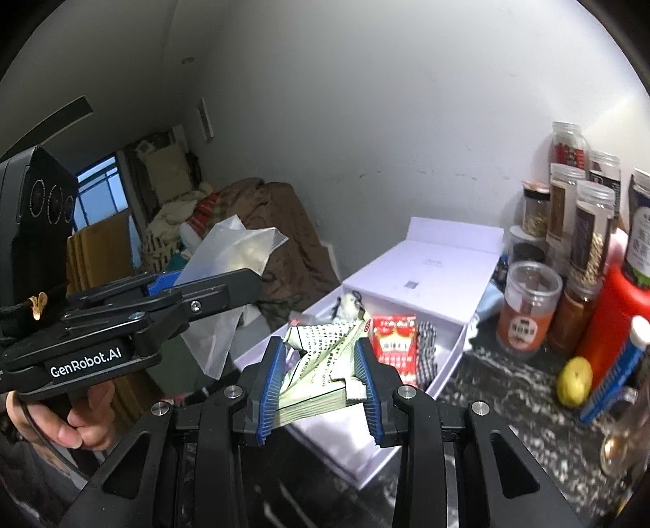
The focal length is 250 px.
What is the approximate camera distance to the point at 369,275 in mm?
431

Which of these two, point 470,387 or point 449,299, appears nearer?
point 470,387

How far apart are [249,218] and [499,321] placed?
76.3cm

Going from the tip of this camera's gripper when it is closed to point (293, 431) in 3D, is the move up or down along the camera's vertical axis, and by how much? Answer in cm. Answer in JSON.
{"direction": "down", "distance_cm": 15.0}

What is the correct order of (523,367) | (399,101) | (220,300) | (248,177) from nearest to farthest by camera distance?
(220,300)
(523,367)
(399,101)
(248,177)

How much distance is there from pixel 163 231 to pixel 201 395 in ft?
6.056

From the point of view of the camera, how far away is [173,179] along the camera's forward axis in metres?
2.392

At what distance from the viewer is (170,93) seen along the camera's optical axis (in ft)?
5.087

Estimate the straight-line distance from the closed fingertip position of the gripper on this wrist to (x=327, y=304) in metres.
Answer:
0.283

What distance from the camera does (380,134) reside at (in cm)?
55.6

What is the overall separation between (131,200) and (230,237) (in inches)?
138.58

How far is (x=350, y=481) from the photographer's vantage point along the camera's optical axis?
194 millimetres

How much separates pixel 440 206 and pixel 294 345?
1.763 ft

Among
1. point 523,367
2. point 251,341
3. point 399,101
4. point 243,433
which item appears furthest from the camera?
point 251,341

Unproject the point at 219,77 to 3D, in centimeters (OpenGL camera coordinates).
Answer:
(-61.8, 122.4, -107.3)

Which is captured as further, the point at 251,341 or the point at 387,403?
the point at 251,341

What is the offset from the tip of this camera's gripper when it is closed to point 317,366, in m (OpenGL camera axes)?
(-0.003, -0.004, 0.020)

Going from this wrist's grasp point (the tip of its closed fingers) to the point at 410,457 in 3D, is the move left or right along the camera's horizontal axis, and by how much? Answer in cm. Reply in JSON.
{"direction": "right", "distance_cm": 2.3}

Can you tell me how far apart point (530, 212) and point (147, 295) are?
526 millimetres

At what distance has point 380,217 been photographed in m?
0.702

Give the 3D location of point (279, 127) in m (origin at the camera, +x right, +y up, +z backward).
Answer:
(-0.168, 0.613, -0.879)

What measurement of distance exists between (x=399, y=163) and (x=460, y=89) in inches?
10.09

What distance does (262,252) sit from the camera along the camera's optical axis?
12.9 centimetres

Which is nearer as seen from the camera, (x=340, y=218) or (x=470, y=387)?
(x=470, y=387)

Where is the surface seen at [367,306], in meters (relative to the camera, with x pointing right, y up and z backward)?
(0.075, -0.046, -0.404)

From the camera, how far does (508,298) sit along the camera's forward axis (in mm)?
261

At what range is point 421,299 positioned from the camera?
337 mm
